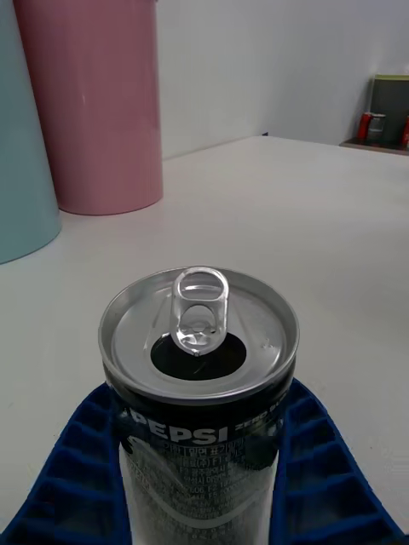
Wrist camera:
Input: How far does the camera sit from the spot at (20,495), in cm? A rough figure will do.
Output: around 15 cm
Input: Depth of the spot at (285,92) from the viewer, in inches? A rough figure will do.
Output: around 35 in
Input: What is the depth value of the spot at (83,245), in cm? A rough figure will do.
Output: around 35 cm
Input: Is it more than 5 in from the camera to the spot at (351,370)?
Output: yes
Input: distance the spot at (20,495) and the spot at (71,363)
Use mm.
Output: around 79 mm
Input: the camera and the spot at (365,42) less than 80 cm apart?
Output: no
